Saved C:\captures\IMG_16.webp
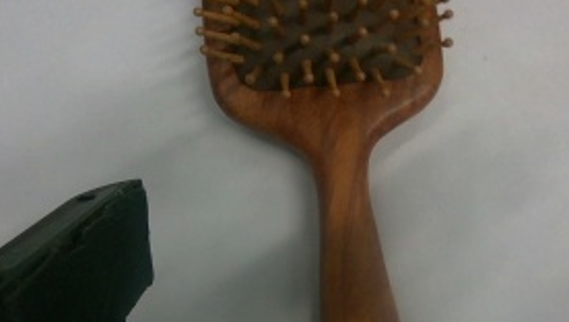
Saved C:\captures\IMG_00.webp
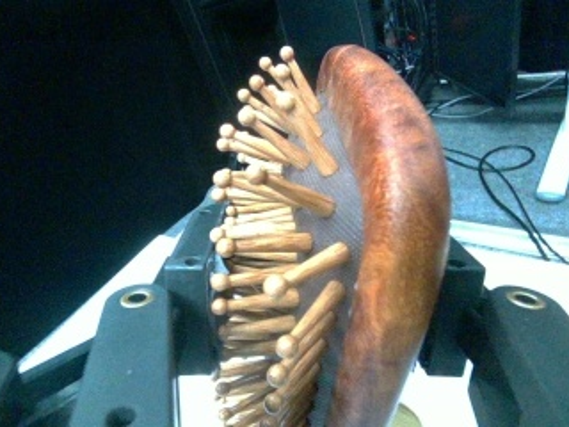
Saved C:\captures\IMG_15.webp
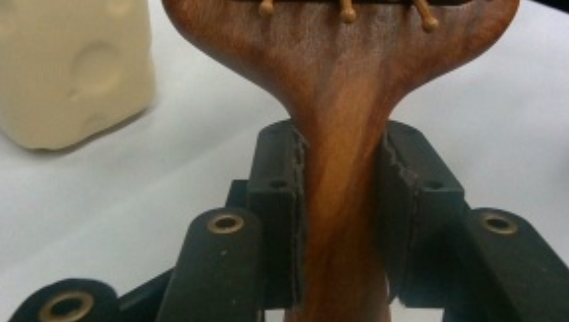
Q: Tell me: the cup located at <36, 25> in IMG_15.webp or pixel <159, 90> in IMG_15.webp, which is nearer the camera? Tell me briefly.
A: It's the cup located at <36, 25> in IMG_15.webp.
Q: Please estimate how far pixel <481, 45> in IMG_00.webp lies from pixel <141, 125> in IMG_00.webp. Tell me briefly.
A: Somewhere around 1279mm.
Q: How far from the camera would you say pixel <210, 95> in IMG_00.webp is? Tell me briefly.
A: The depth is 1312mm.
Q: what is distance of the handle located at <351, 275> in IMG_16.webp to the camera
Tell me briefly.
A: Somewhere near 141mm.
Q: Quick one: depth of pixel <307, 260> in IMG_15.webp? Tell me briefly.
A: 84mm or so.
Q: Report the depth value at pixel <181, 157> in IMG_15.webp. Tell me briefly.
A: 242mm or so.
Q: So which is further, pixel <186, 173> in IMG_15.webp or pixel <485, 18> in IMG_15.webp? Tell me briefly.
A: Looks like pixel <186, 173> in IMG_15.webp.
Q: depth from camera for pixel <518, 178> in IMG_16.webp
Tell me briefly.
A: Around 163mm.
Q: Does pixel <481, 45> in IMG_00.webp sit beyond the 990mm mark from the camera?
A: Yes.
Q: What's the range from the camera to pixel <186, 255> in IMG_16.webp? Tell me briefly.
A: Looks like 160mm.
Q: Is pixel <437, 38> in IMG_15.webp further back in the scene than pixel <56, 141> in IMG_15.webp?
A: No.
